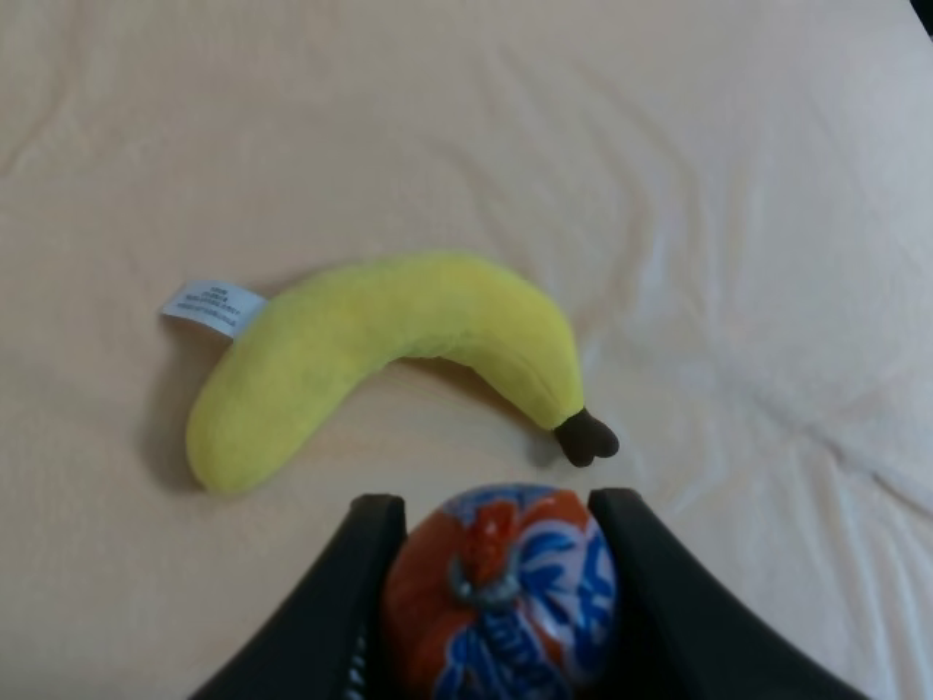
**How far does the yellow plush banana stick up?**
4.8 centimeters.

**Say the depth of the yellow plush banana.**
30.9 centimeters.

